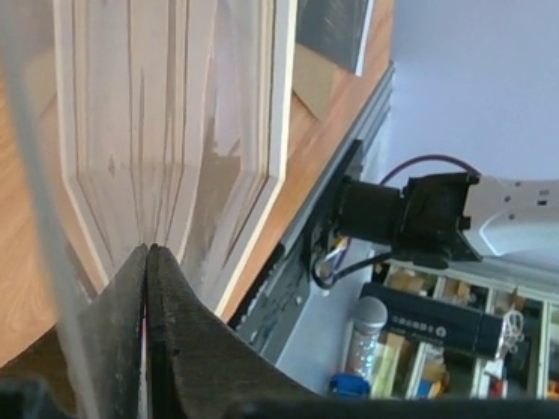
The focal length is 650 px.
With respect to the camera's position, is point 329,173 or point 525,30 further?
point 525,30

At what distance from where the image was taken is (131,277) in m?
0.114

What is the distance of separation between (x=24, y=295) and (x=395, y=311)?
880 millimetres

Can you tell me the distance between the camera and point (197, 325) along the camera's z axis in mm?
96

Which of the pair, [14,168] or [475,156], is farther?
[475,156]

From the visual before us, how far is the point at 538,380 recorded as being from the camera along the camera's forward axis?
5089 millimetres

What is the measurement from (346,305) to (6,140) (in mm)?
798

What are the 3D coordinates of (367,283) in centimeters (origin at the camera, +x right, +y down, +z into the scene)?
(13.4, 11.7, 109.8)

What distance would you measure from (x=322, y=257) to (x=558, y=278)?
0.465 m

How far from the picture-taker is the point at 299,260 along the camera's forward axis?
2.125ft

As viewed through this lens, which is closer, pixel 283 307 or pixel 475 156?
pixel 283 307

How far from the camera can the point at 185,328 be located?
3.68 inches

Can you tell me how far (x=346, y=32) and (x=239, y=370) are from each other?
571 millimetres

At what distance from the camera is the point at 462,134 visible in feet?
3.271

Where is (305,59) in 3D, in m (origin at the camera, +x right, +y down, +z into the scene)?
(0.018, -0.118, 0.517)

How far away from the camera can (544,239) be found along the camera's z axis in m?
0.633

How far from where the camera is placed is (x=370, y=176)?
0.923 meters
